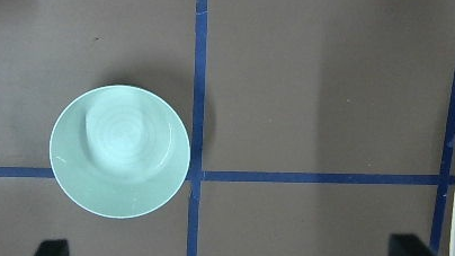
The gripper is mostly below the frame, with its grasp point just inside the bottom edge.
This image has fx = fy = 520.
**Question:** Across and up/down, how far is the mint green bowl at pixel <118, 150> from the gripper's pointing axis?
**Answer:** Left 7.6 cm, then down 6.2 cm.

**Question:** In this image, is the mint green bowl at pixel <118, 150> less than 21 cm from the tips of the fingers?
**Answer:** No.

